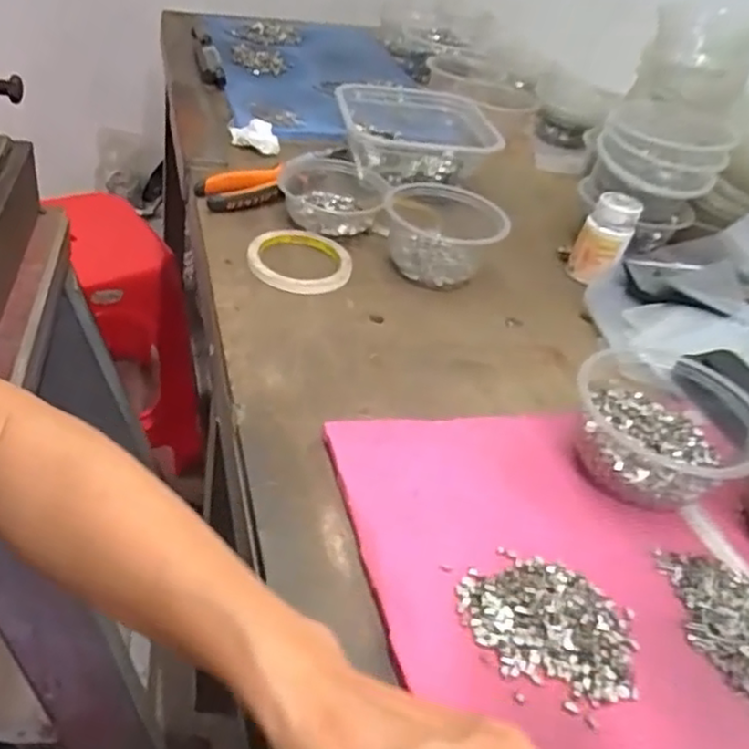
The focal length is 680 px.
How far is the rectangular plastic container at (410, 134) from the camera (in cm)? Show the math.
Opposite edges: (345, 132), (504, 143)
Real size ~ 18.6 cm
Size in the image = sqrt((504 - 345)**2 + (143 - 132)**2) = 159 px
Depth = focal length * real size / size in the image = 680 * 18.6 / 159 = 79.5 cm
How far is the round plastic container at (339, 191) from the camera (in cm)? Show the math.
Opposite edges: (278, 180), (381, 210)
Real size ~ 11.4 cm
Size in the image = sqrt((381 - 278)**2 + (210 - 180)**2) = 107 px
Depth = focal length * real size / size in the image = 680 * 11.4 / 107 = 72.4 cm
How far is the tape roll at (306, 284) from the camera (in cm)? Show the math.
Opposite edges: (246, 254), (352, 271)
Real size ~ 10.2 cm
Size in the image = sqrt((352 - 246)**2 + (271 - 254)**2) = 107 px
Depth = focal length * real size / size in the image = 680 * 10.2 / 107 = 64.8 cm
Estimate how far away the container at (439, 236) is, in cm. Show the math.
Opposite edges: (387, 225), (511, 225)
Real size ~ 12.2 cm
Size in the image = 511 - 387 = 124 px
Depth = focal length * real size / size in the image = 680 * 12.2 / 124 = 66.9 cm
